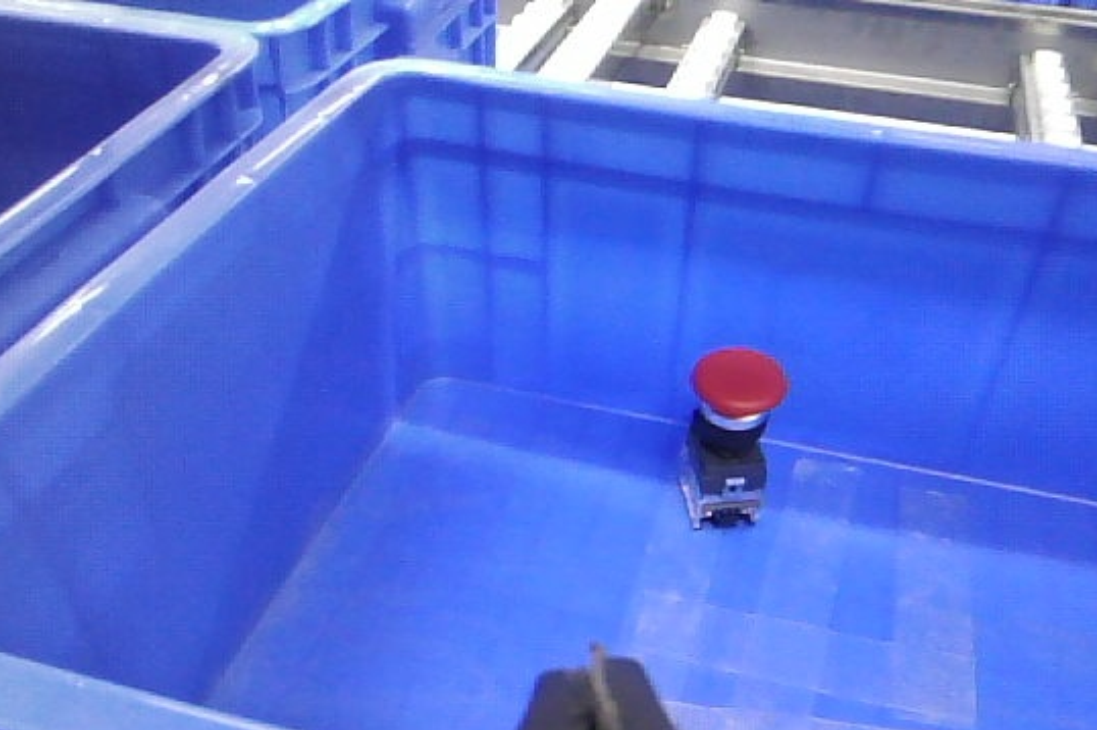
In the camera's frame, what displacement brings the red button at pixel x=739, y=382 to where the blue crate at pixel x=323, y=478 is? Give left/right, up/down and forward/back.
left 16.6 cm, down 3.7 cm, forward 2.9 cm
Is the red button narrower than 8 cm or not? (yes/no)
yes
